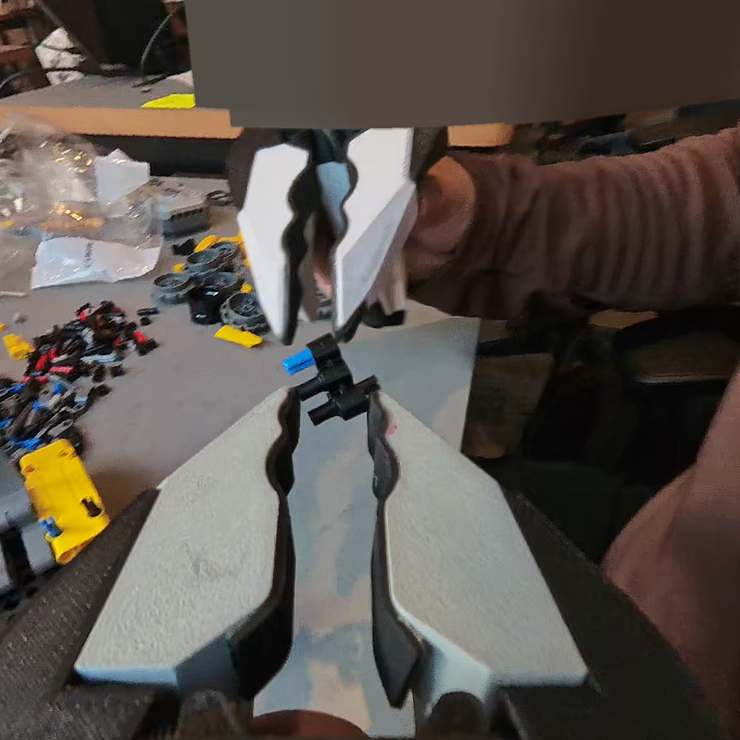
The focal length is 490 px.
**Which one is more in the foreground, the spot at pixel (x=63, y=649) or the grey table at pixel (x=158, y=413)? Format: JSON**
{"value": "spot at pixel (x=63, y=649)"}

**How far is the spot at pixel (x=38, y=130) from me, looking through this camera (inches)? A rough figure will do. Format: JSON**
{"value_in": 19}

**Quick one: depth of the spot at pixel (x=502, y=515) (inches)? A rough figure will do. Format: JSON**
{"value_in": 3}

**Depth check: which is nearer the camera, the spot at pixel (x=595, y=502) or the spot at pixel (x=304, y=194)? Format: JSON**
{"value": "spot at pixel (x=304, y=194)"}

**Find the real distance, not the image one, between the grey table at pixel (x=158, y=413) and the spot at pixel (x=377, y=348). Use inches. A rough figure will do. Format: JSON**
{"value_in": 6}

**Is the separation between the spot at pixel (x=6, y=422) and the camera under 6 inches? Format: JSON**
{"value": false}

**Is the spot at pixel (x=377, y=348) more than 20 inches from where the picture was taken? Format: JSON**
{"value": false}

